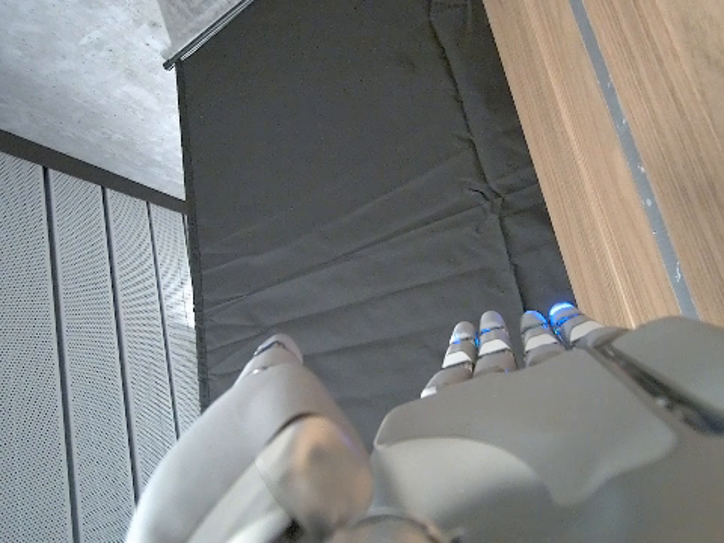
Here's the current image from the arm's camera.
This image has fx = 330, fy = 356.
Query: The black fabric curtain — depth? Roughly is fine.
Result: That's 74 centimeters.
